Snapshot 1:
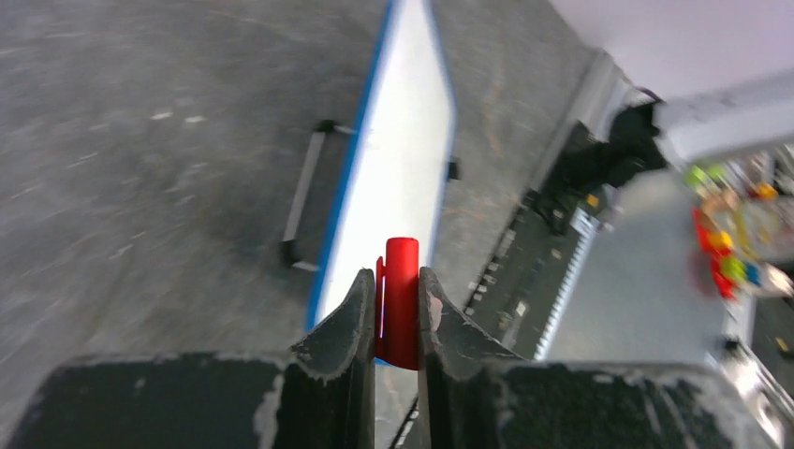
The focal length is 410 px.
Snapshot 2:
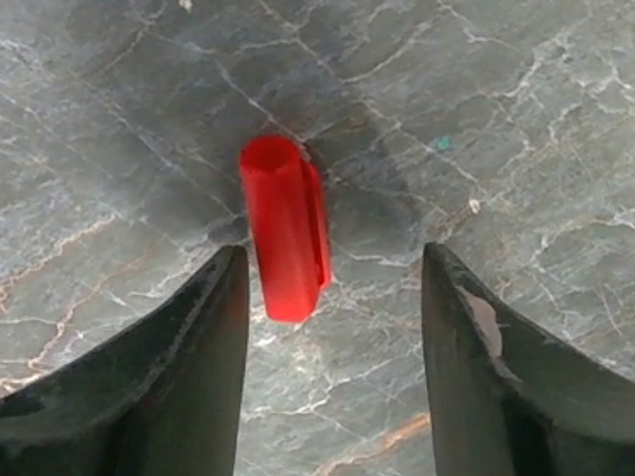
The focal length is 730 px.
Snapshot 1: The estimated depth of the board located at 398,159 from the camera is 31 centimetres.
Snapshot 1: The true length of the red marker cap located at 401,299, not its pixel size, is 4 centimetres.
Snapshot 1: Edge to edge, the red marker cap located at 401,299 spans 1 centimetre.
